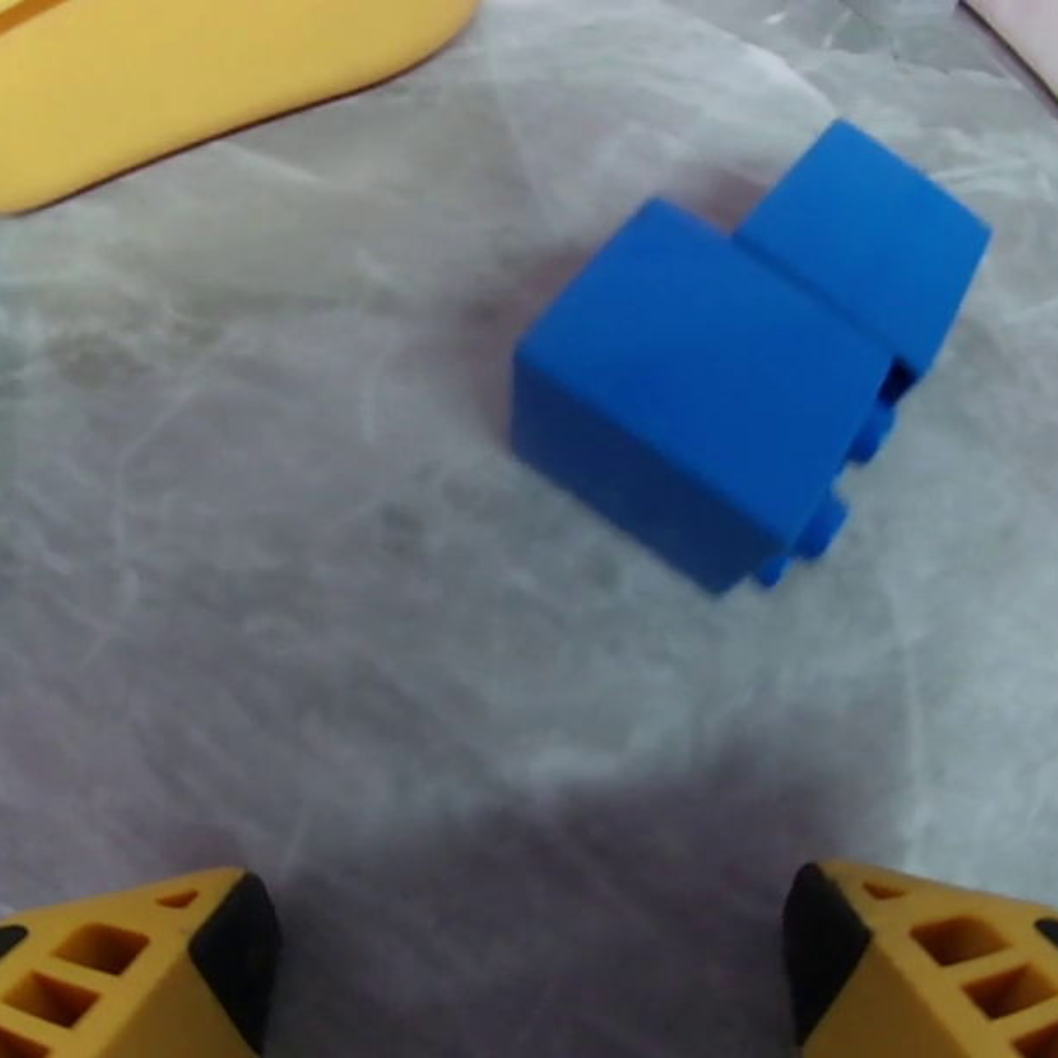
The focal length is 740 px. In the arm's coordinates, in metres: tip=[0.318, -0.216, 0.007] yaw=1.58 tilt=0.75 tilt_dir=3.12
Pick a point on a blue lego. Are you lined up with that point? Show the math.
Blue lego: pixel (700, 387)
Spot straight below the gripper: (550, 897)
Error right in the picture ≈ 0.016 m
Error up in the picture ≈ 0.061 m
Picture right, in the arm's axes = (cos(yaw), sin(yaw)) = (cos(1.58), sin(1.58)) = (-0.009, 1.000)
Picture up, in the arm's axes = (-sin(yaw), cos(yaw)) = (-1.000, -0.009)
Move = error right × picture right + error up × picture up = 0.016 × (-0.009, 1.000) + 0.061 × (-1.000, -0.009) = (-0.061, 0.015) m
Goal = tip + move = (0.318, -0.216) + (-0.061, 0.015) = (0.257, -0.201) m
Length of the move = √((-0.061)² + 0.015²) = 0.063 m
Lined up (within 0.02 m)? 0.063 ≥ 0.02, so no
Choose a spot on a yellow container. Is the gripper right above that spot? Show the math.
Yellow container: pixel (20, 105)
Spot straight below the gripper: (550, 897)
Error right in the picture ≈ -0.098 m
Error up in the picture ≈ 0.122 m
Picture right, in the arm's axes = (cos(yaw), sin(yaw)) = (cos(1.58), sin(1.58)) = (-0.009, 1.000)
Picture up, in the arm's axes = (-sin(yaw), cos(yaw)) = (-1.000, -0.009)
Move = error right × picture right + error up × picture up = -0.098 × (-0.009, 1.000) + 0.122 × (-1.000, -0.009) = (-0.121, -0.099) m
Goal = tip + move = (0.318, -0.216) + (-0.121, -0.099) = (0.197, -0.315) m
Length of the move = √((-0.121)² + (-0.099)²) = 0.156 m
Lined up (within 0.02 m)? 0.156 ≥ 0.02, so no
